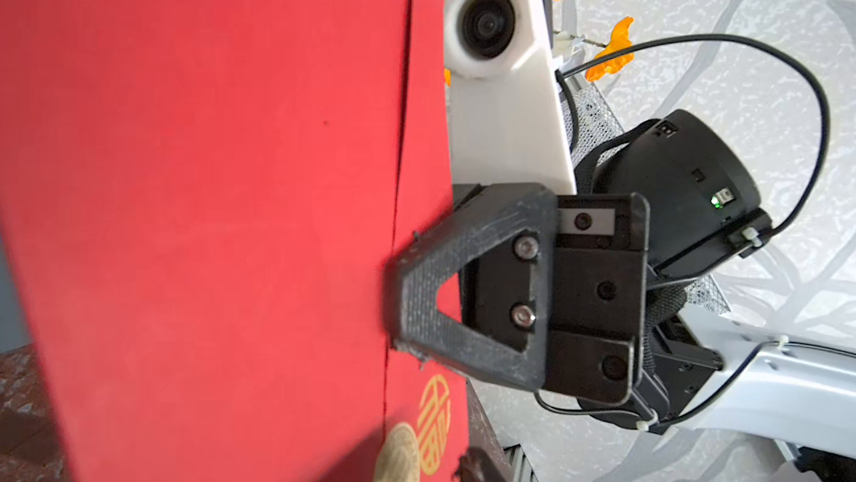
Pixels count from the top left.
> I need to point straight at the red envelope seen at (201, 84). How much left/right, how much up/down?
Left 2.0 centimetres, then up 8.1 centimetres.
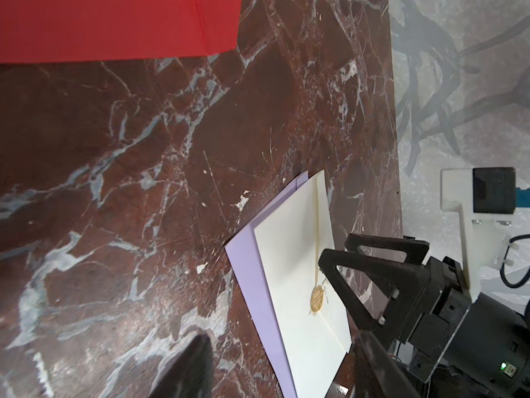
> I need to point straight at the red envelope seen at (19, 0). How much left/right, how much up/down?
Left 9.6 centimetres, then up 9.9 centimetres.
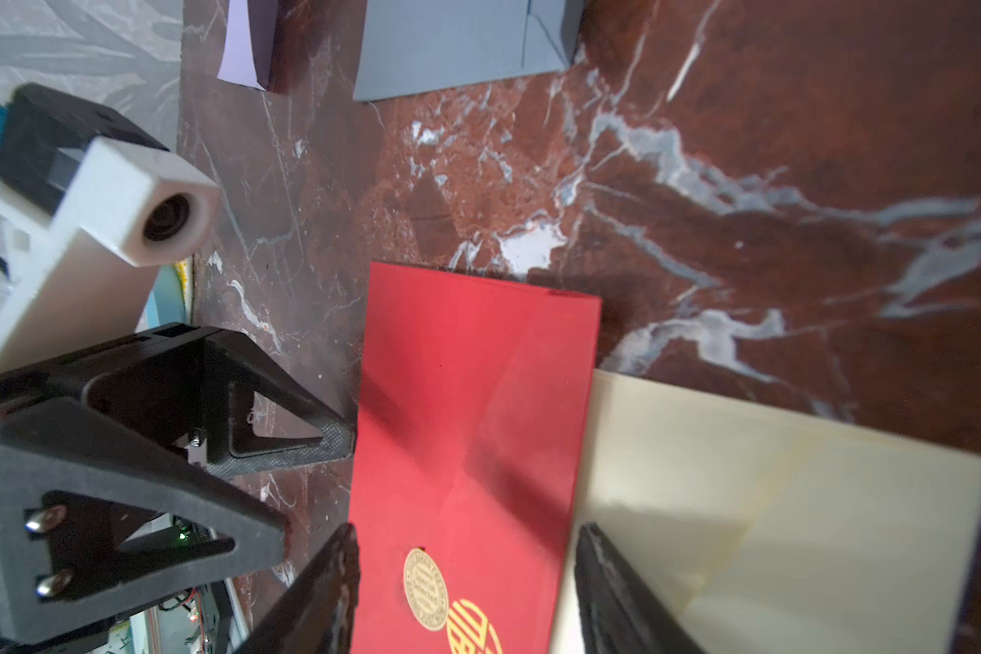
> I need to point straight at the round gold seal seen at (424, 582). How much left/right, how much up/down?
Left 1.6 centimetres, then down 5.5 centimetres.
